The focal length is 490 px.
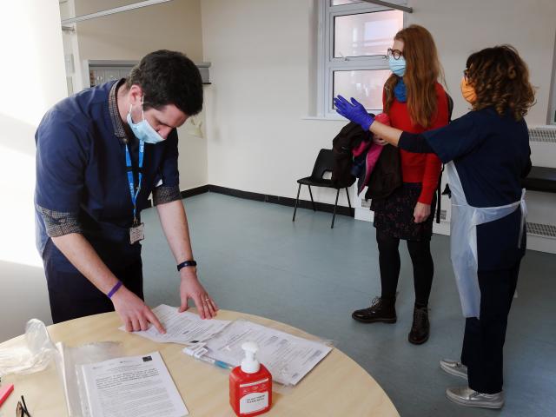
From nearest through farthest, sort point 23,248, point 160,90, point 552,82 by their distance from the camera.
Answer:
point 160,90, point 23,248, point 552,82

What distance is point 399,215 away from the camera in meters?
2.54

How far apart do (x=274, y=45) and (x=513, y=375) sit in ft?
13.3

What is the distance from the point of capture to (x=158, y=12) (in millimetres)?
5328

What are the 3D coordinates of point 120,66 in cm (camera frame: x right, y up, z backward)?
(-161, 145, -499)

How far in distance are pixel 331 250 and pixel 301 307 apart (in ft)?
3.64

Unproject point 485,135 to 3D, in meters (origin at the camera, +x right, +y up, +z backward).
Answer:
(0.77, 0.27, -1.81)

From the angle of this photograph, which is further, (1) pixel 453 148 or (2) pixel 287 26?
(2) pixel 287 26

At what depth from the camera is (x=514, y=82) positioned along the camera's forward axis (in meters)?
1.82

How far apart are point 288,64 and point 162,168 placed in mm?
3823

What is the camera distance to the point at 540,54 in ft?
12.3

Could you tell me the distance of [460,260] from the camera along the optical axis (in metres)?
2.03

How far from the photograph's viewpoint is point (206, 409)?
1.05m

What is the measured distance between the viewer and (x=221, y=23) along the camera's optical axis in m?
5.68

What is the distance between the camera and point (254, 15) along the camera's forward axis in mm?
5363

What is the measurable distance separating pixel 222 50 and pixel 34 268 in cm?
425

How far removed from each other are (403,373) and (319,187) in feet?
10.2

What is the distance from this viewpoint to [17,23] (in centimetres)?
188

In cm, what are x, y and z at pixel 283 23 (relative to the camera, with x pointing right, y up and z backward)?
(6, 195, -514)

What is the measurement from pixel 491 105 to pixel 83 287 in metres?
1.59

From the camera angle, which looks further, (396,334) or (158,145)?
(396,334)

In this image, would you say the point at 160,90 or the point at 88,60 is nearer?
the point at 160,90

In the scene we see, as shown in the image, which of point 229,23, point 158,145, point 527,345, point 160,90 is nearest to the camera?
point 160,90
